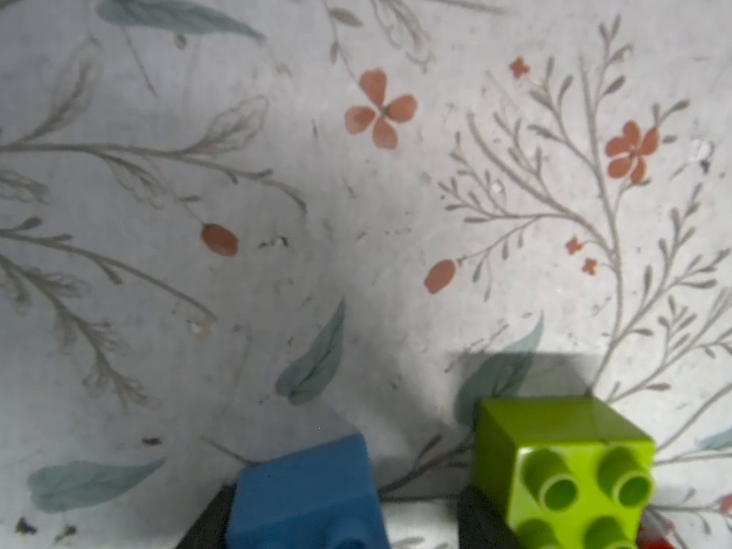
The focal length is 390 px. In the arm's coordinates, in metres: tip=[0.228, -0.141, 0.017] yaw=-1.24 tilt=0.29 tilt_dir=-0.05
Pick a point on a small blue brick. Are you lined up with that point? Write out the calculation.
Small blue brick: pixel (307, 536)
Where the gripper would land: (346, 507)
Offset right in the picture ~ -0.009 m
Offset up in the picture ~ 0.006 m (measured in the arm's xy plane; from this camera angle, the point appears below the landing spot)
Picture right, in the arm's axes = (cos(yaw), sin(yaw)) = (cos(-1.24), sin(-1.24)) = (0.325, -0.946)
Picture up, in the arm's axes = (-sin(yaw), cos(yaw)) = (0.946, 0.325)
Move = offset right * picture right + offset up * picture up = -0.009 * (0.325, -0.946) + 0.006 * (0.946, 0.325) = (0.003, 0.010) m
New position = tip + move = (0.228, -0.141) + (0.003, 0.010) = (0.231, -0.131) m
Distance to move = sqrt(0.003**2 + 0.010**2) = 0.010 m
Lined up (within 0.02 m)? 0.010 < 0.02, so yes
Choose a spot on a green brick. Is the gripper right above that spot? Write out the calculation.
Green brick: pixel (567, 481)
Where the gripper would land: (346, 507)
Offset right in the picture ~ 0.045 m
Offset up in the picture ~ 0.014 m
Picture right, in the arm's axes = (cos(yaw), sin(yaw)) = (cos(-1.24), sin(-1.24)) = (0.325, -0.946)
Picture up, in the arm's axes = (-sin(yaw), cos(yaw)) = (0.946, 0.325)
Move = offset right * picture right + offset up * picture up = 0.045 * (0.325, -0.946) + 0.014 * (0.946, 0.325) = (0.028, -0.038) m
New position = tip + move = (0.228, -0.141) + (0.028, -0.038) = (0.256, -0.179) m
Distance to move = sqrt(0.028**2 + (-0.038)**2) = 0.047 m
Lined up (within 0.02 m)? 0.047 >= 0.02, so no
